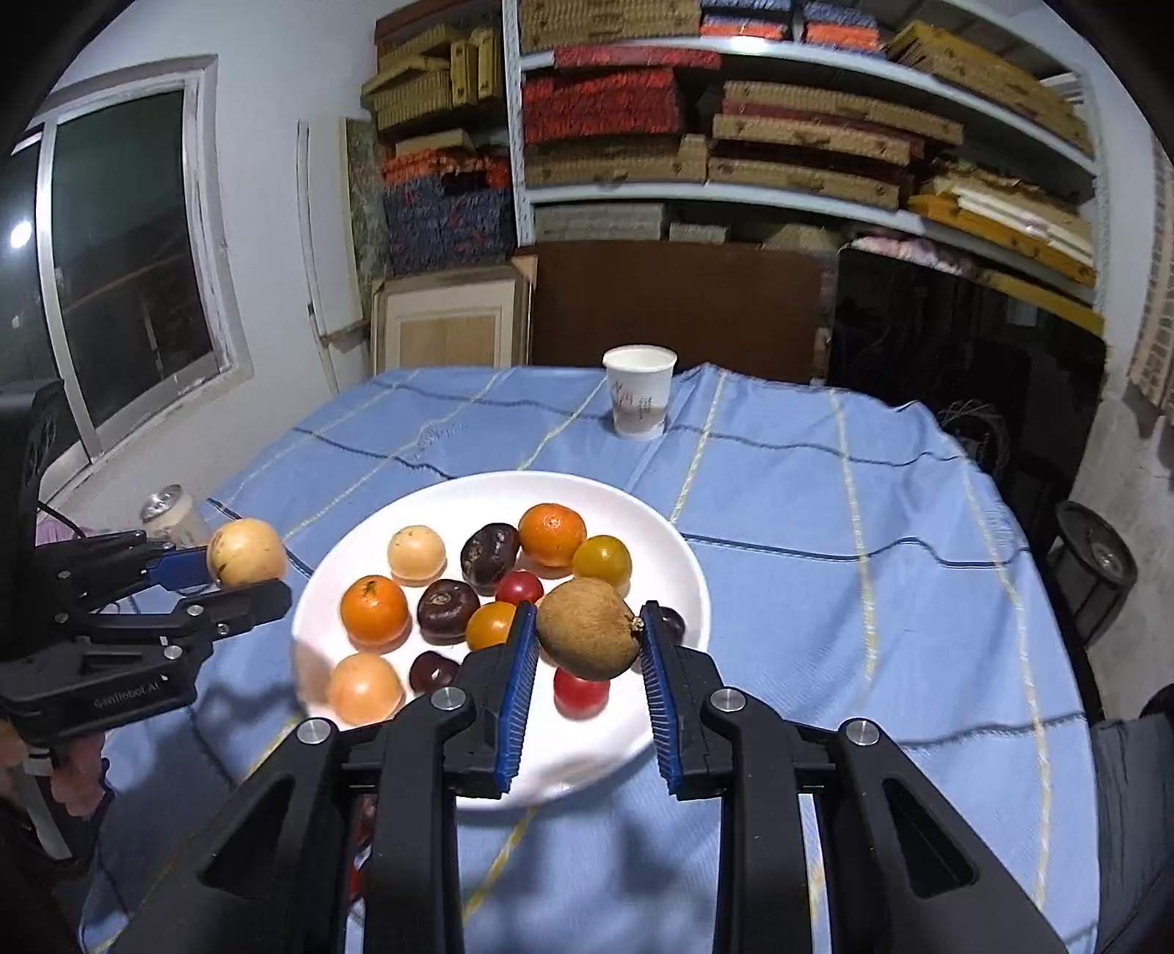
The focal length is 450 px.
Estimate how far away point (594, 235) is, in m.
1.178
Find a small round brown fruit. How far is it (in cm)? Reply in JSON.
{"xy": [446, 607], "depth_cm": 25.6}
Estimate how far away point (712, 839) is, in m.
0.160
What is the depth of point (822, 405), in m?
0.511
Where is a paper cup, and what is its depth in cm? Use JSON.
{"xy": [637, 369], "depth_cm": 41.7}
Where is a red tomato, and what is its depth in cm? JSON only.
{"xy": [577, 697], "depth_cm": 21.1}
